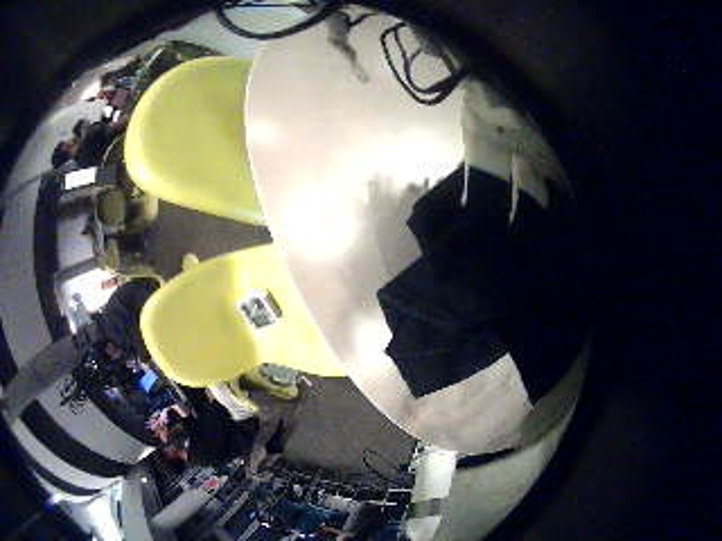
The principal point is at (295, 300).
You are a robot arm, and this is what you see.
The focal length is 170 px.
Query: Looking at this photo, would you say the pale round table at (339, 204) is nearer to the camera than the surface at (265, 422)? (yes/no)
Result: Yes.
Query: Give the depth of the surface at (244, 165) relative to the camera.
Result: 27.6 cm, roughly.
Query: Can you tell how far the surface at (231, 433) is from the camera?
Result: Roughly 92.2 cm from the viewpoint.
Query: In the actual world, the surface at (244, 165) is how far from the pale round table at (339, 204)?
Result: About 28.3 cm apart.
Query: I need to know: is the surface at (233, 433) over 220 cm from the camera? (yes/no)
Result: No.
